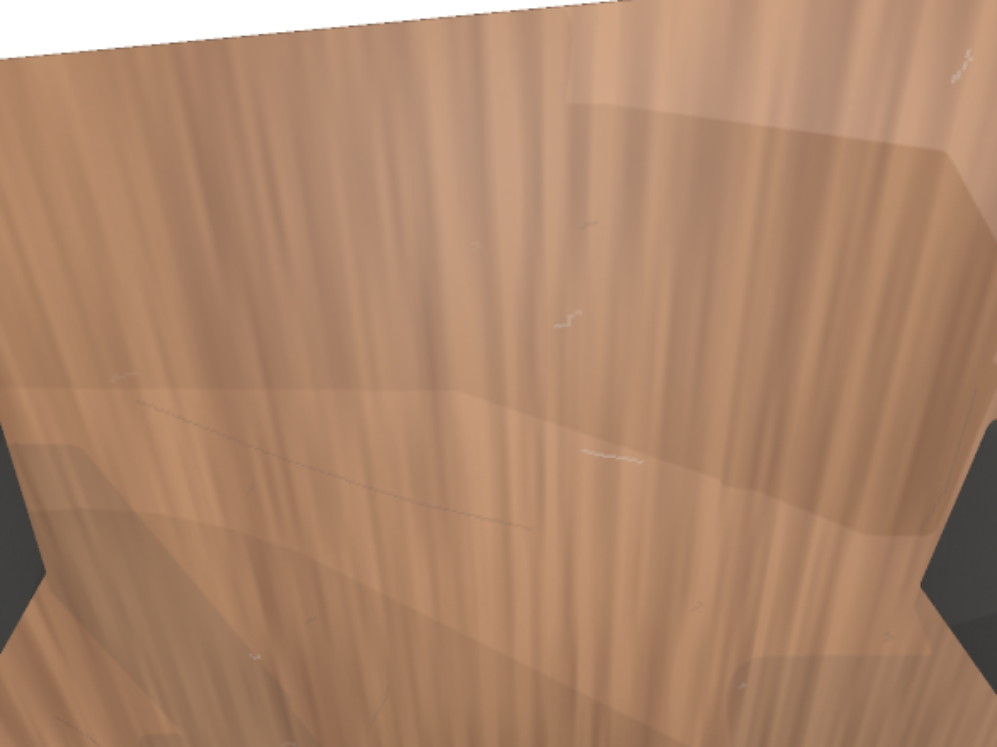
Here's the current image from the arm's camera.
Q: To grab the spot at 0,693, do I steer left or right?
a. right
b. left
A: b
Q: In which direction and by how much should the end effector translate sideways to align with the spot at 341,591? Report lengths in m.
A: 0.016 meters to the left
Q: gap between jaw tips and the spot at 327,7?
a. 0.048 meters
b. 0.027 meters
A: a
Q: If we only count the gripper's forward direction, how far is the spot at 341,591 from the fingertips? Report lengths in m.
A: 0.006 meters
